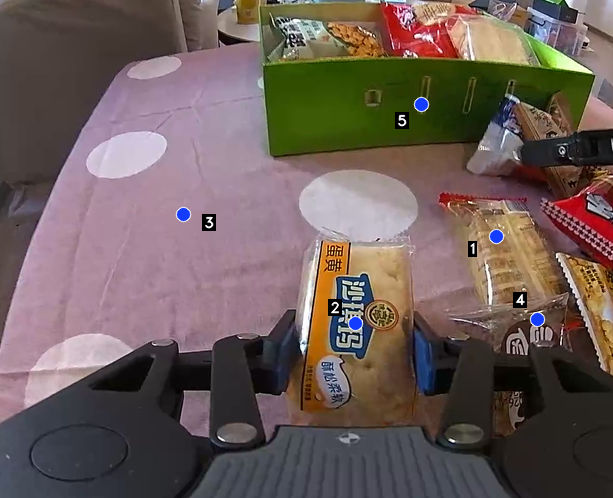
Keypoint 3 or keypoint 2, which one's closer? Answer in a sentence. Of keypoint 2 and keypoint 3, the camera is closer to keypoint 2.
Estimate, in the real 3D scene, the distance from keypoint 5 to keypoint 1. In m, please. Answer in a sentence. The 3D distance between keypoint 5 and keypoint 1 comes to 0.115 m.
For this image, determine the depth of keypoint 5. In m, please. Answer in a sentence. The z-distance from the camera to keypoint 5 is 0.246 m.
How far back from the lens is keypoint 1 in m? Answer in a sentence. Keypoint 1 sits 0.182 m from the camera.
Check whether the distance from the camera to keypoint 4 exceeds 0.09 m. yes
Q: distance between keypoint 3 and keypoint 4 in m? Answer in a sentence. Keypoint 3 and keypoint 4 sit about 0.197 m from each other.
